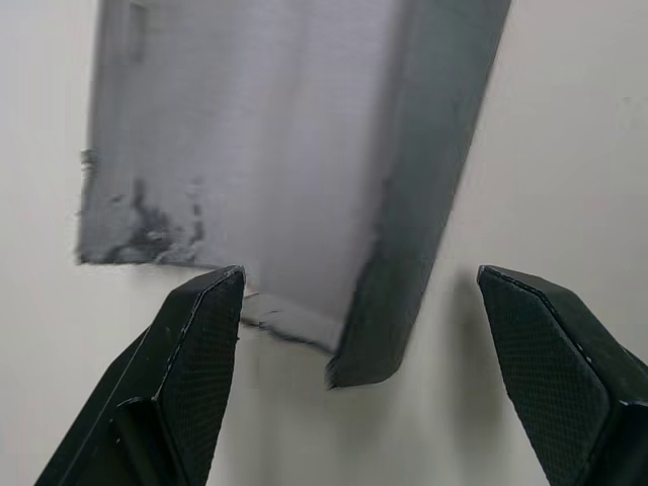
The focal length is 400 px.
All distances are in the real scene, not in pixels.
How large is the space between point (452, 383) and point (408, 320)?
0.02 m

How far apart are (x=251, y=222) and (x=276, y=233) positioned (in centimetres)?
1.1

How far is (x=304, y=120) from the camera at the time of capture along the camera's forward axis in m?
0.13

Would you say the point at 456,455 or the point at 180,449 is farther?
the point at 456,455

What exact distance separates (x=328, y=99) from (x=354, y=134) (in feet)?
0.05

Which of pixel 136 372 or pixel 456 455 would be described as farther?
pixel 456 455

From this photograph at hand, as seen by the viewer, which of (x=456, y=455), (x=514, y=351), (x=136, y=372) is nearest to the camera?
(x=136, y=372)

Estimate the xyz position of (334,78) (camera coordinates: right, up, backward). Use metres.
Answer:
(0.004, 0.051, -0.122)

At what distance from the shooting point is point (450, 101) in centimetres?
9.8

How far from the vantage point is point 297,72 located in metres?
0.13

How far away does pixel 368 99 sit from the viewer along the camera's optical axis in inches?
4.49

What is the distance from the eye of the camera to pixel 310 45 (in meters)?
0.13

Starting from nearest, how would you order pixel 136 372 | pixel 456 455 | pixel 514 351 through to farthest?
pixel 136 372
pixel 514 351
pixel 456 455

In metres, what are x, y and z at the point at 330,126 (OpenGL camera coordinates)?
(0.002, 0.036, -0.122)

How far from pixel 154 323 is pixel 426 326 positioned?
0.07 meters

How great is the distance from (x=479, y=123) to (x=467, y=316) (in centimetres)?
5.0

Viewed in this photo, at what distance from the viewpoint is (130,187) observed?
145 millimetres

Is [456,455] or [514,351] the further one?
[456,455]

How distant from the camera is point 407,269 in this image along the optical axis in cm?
10.4

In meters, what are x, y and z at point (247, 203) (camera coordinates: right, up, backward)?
(-0.026, 0.014, -0.138)

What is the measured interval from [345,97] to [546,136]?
56 mm

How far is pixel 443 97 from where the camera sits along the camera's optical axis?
98mm

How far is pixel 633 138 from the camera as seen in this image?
8.9cm
